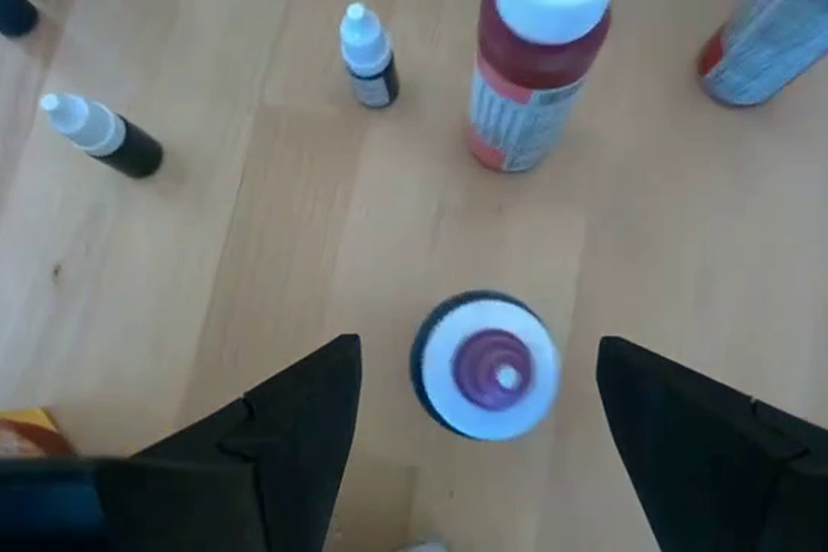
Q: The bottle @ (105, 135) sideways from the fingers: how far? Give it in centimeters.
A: 12.9 to the left
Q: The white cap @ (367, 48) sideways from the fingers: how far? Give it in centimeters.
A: 3.5 to the left
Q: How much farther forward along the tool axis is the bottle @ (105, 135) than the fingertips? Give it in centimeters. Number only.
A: 8.5
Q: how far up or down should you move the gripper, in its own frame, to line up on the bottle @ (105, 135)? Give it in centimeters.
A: 4.0 up
